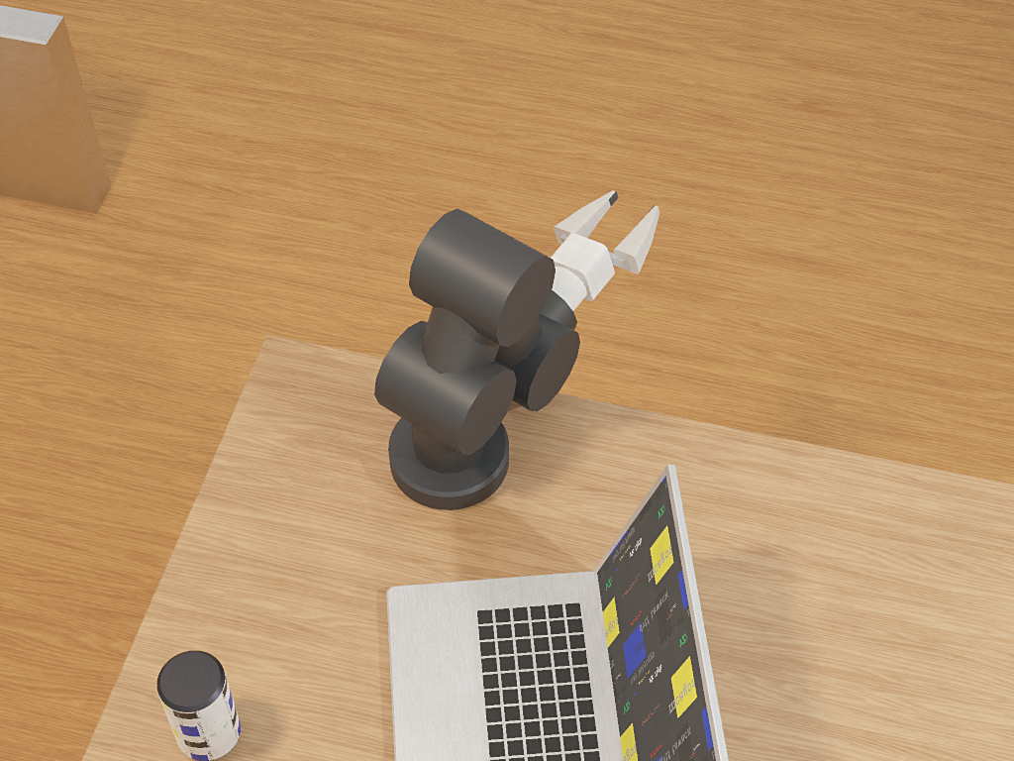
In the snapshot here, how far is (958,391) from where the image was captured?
2.69 metres

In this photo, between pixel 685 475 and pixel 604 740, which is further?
pixel 685 475

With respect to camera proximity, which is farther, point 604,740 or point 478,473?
point 478,473

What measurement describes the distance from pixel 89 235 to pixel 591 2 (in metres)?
1.11

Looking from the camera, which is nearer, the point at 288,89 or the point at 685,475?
the point at 685,475

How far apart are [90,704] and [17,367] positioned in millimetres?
653

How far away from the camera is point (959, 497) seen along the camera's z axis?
184.0 cm

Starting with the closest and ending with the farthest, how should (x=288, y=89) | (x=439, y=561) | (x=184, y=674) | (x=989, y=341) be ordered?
(x=184, y=674)
(x=439, y=561)
(x=989, y=341)
(x=288, y=89)

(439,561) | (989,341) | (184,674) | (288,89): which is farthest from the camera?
(288,89)

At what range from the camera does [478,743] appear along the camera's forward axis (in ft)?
5.41

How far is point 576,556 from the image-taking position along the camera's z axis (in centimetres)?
179.5

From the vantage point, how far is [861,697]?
169.2 centimetres

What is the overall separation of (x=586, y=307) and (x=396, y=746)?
4.194ft

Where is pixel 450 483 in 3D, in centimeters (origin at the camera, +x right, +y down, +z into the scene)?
(-6.4, 11.5, 181.2)

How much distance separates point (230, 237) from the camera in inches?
114.08

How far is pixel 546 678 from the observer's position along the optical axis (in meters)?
1.69

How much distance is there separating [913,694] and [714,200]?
4.645 ft

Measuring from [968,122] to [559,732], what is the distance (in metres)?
1.84

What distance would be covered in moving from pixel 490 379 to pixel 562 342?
0.518 ft

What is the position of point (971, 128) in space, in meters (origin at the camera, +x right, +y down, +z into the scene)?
(0.877, -0.476, 3.060)

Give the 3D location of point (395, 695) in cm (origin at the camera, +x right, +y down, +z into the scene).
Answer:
(-11.6, 32.6, 168.2)

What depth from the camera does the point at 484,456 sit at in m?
1.83

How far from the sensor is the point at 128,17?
3.25 metres
